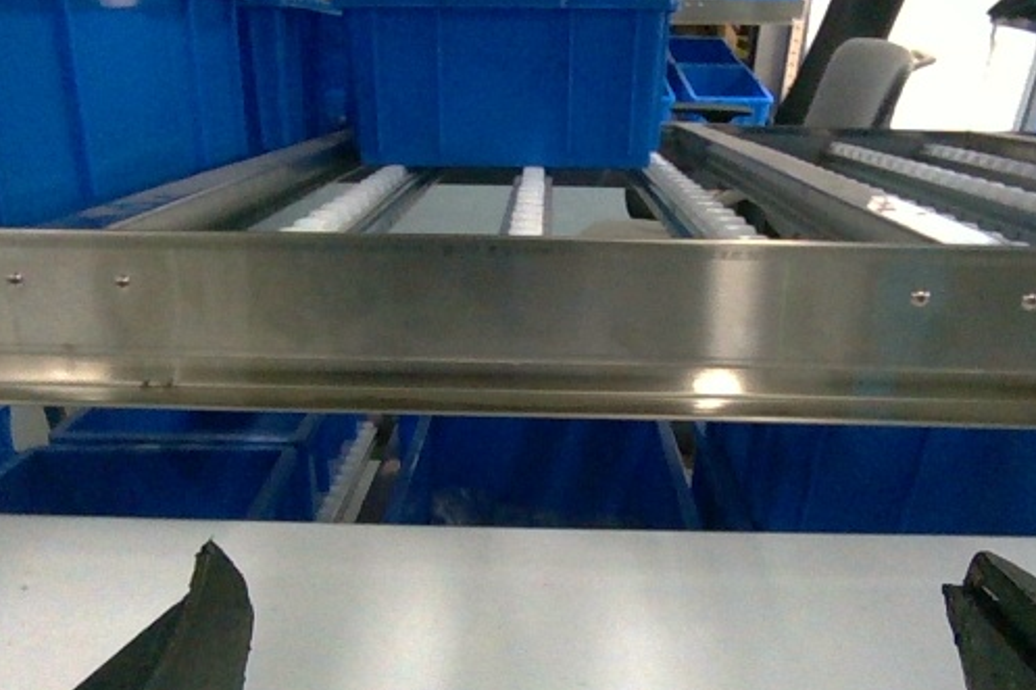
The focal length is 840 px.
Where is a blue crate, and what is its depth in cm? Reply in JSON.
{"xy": [465, 76], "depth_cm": 85.2}
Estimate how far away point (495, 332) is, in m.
0.44
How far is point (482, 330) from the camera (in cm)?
44.2
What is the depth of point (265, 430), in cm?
108.5
